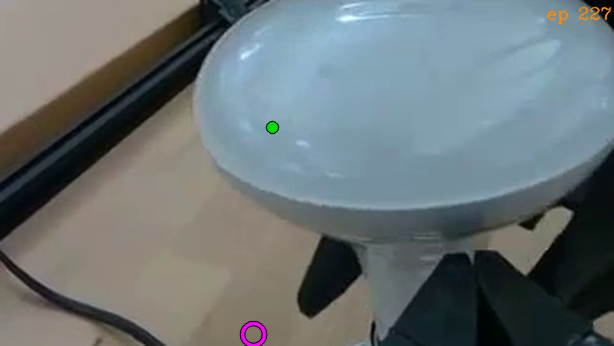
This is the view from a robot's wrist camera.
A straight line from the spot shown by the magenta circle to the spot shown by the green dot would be 189 millimetres long.
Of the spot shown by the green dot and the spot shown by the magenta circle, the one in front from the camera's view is the spot shown by the green dot.
